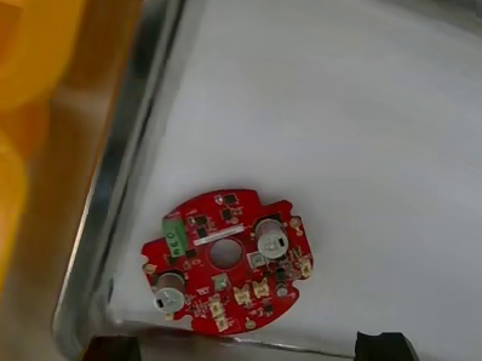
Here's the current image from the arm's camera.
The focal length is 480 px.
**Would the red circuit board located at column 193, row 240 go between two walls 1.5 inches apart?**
No

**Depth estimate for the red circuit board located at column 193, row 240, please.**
26 centimeters

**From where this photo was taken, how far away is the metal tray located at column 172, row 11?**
20 centimeters

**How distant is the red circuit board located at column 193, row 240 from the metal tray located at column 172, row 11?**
13 centimeters

